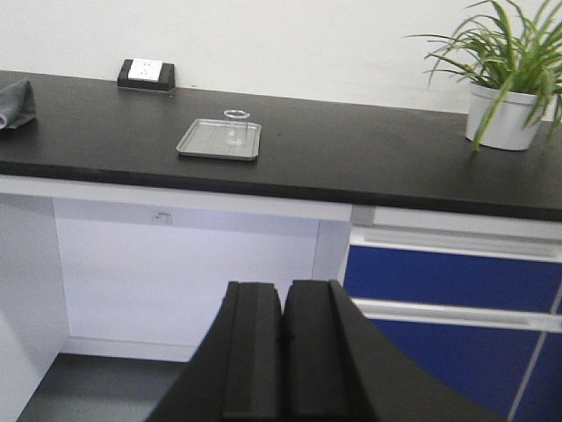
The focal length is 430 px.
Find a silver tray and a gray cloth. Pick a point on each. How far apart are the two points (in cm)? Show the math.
Silver tray: at (204, 140), depth ≈ 86.0 cm
Gray cloth: at (16, 97), depth ≈ 83.0 cm
Difference in the image plane ≈ 35.6 cm
Depth difference = 86.0 - 83.0 = 3.0 cm
Straight-line distance = √(difference in the image plane² + depth difference²) = √(35.6² + 3.0²) = 35.7 cm
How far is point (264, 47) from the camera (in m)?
1.323
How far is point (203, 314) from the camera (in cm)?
127.1
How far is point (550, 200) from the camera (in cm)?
75.1
